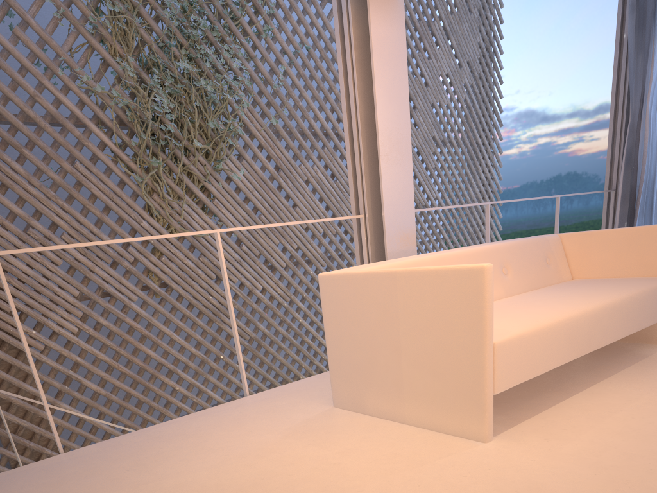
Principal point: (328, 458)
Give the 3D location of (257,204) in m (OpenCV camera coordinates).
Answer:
(-0.43, -1.54, 3.20)

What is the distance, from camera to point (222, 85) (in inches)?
111

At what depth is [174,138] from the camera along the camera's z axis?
2865 mm

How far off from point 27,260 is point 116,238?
5.88 ft

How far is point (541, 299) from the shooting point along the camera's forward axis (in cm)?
137

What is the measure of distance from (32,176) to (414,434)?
2.26 m

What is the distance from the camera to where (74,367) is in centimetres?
268

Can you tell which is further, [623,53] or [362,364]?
[623,53]

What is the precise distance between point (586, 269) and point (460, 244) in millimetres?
3493

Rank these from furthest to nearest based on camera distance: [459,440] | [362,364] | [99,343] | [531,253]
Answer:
[99,343]
[531,253]
[362,364]
[459,440]

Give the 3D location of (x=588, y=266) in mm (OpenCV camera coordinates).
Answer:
(853, -629, 1730)

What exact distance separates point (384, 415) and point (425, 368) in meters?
0.19

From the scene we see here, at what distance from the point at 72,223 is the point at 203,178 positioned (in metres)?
0.79

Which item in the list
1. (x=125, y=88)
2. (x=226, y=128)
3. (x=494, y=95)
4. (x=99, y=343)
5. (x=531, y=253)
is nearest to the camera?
(x=531, y=253)

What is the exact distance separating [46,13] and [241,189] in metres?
1.88

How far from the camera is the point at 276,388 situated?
1.71 meters

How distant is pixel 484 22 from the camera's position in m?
4.48

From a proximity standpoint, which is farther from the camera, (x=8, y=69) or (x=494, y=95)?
(x=494, y=95)

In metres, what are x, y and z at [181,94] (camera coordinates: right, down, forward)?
(-0.76, -1.90, 2.75)

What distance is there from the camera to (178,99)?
276 cm

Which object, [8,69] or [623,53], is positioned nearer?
[8,69]

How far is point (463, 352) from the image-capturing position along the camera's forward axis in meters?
1.05

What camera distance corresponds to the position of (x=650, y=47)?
2546 mm
